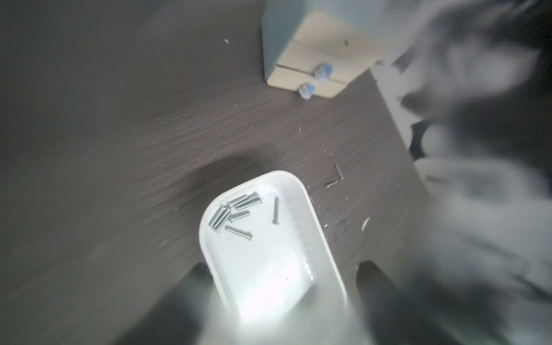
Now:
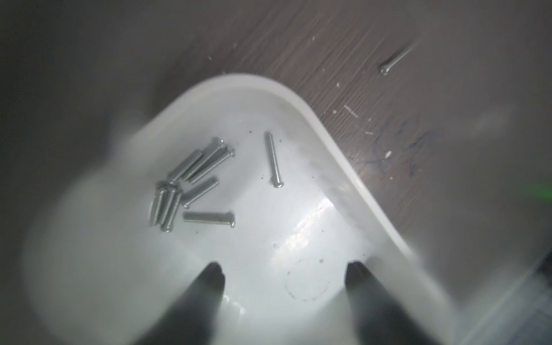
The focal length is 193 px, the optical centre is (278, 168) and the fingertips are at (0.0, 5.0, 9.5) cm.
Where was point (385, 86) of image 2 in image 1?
[327, 193]
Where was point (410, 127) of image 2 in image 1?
[336, 215]
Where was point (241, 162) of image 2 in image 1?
[262, 207]
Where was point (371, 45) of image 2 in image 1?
[323, 175]
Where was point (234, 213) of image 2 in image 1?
[252, 233]
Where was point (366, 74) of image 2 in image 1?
[319, 186]
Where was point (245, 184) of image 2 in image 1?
[261, 219]
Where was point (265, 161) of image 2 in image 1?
[272, 211]
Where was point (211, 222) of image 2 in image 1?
[239, 234]
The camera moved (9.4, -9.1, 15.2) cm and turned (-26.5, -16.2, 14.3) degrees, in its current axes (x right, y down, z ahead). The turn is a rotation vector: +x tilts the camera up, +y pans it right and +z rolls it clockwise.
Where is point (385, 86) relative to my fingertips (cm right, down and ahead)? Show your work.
In image 1: (327, 193)
Lens distortion: small, but non-square pixels can throw off triangulation
Depth by eye ≈ 17.5 cm
Right of the camera ≈ 9.7 cm
Down from the camera ≈ -7.0 cm
From the fingertips = (right, down, depth) − fingertips = (9.7, -7.0, 17.5) − (0.0, 5.0, 9.5) = (9.7, -12.0, 8.0) cm
Would the fingertips close on that exact spot? no
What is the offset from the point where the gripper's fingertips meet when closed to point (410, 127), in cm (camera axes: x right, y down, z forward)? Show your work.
In image 1: (336, 215)
Lens distortion: small, but non-square pixels can throw off triangulation
Depth by eye ≈ 18.6 cm
Right of the camera ≈ 12.8 cm
Down from the camera ≈ -3.7 cm
From the fingertips = (right, down, depth) − fingertips = (12.8, -3.7, 18.6) − (0.0, 5.0, 9.5) = (12.8, -8.7, 9.1) cm
Would the fingertips close on that exact spot? no
